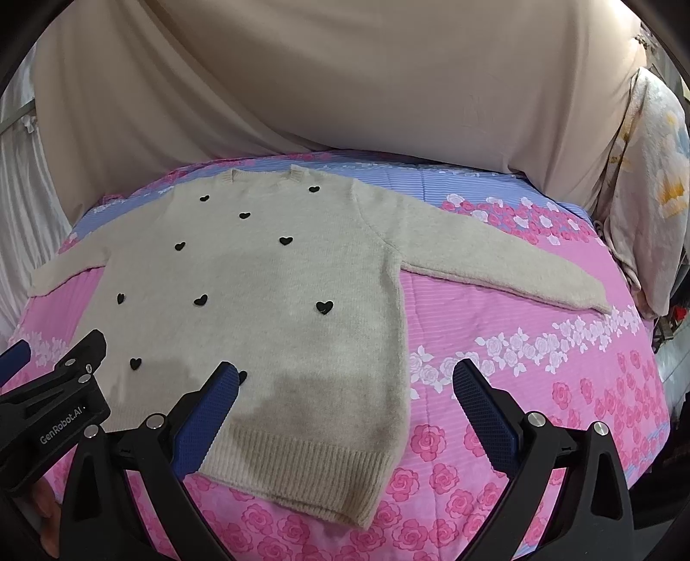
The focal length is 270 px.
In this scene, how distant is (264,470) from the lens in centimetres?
21.2

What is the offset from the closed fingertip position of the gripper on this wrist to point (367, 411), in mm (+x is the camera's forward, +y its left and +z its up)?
(126, -22, -88)

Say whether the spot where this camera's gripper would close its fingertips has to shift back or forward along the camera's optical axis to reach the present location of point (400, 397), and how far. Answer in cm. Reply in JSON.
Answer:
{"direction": "forward", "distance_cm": 12.7}

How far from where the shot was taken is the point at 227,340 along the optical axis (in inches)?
11.95

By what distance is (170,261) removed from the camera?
0.382 meters

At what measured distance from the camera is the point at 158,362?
0.276 metres

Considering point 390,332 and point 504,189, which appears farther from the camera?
point 504,189

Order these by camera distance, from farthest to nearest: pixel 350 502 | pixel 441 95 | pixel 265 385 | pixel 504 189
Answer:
1. pixel 504 189
2. pixel 441 95
3. pixel 265 385
4. pixel 350 502

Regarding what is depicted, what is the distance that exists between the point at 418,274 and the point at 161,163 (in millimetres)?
774

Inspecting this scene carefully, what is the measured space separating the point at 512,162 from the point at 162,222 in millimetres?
842

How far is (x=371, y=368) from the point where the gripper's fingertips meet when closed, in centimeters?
16.8

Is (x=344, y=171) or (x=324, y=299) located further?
(x=344, y=171)

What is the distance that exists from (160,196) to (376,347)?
0.636 meters

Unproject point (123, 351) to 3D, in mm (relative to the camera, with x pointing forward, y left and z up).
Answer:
(277, 318, -86)

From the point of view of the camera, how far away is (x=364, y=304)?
0.338 m

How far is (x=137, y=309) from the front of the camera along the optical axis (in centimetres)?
32.1

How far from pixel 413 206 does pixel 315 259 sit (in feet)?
0.741

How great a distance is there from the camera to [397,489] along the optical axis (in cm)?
21.1

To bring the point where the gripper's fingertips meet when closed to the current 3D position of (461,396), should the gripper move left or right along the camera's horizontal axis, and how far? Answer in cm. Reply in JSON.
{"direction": "right", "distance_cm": 5.3}

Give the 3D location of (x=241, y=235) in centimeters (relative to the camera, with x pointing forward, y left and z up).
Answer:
(41.9, 17.4, 9.5)

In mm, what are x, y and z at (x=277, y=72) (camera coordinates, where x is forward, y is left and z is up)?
(401, 139, 456)

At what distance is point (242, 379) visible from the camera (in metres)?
0.274

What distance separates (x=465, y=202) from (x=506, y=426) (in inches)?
21.17

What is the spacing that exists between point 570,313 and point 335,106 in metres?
0.622

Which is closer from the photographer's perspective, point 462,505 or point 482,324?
point 462,505

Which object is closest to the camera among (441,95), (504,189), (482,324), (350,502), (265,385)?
(350,502)

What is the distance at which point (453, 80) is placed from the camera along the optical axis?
0.378 m
